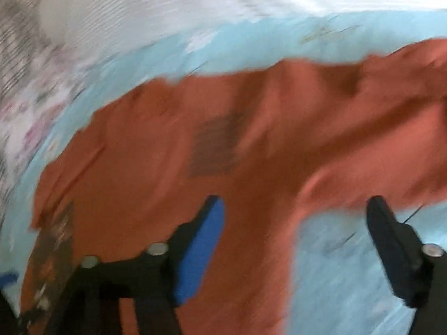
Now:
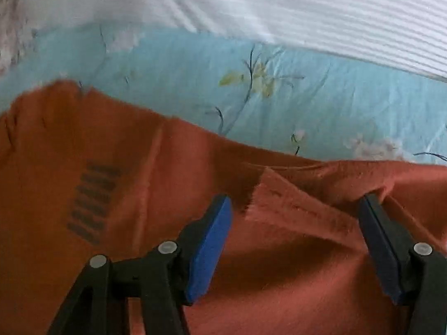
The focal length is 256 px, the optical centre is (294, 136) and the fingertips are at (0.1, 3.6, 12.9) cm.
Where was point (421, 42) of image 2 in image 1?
out of view
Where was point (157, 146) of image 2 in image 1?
[271, 84]
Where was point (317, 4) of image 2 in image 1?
out of view
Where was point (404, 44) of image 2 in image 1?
out of view
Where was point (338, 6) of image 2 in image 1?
out of view
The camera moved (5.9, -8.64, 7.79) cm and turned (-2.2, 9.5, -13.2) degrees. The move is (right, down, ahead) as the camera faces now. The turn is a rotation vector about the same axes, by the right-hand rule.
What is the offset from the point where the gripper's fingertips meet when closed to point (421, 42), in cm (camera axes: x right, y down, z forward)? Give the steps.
In image 1: out of view, so can't triangulate
Depth by eye: about 25.8 cm
Right of the camera: about 14.8 cm
Down from the camera: about -11.0 cm
Offset = (right, down, depth) - fingertips = (14.8, -11.0, 25.8) - (0.1, 3.6, 12.9) = (14.7, -14.6, 12.9) cm
Would closing now pinch that exact spot? no
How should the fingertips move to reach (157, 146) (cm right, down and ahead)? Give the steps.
In image 1: (271, 84)
Lens distortion: too large to triangulate
Depth by eye: about 18.0 cm
Right of the camera: about -10.7 cm
Down from the camera: about 0.8 cm
Offset = (right, down, depth) - fingertips = (-10.7, 0.8, 18.0) - (0.1, 3.6, 12.9) = (-10.8, -2.8, 5.1) cm
Would closing now pinch that exact spot? no
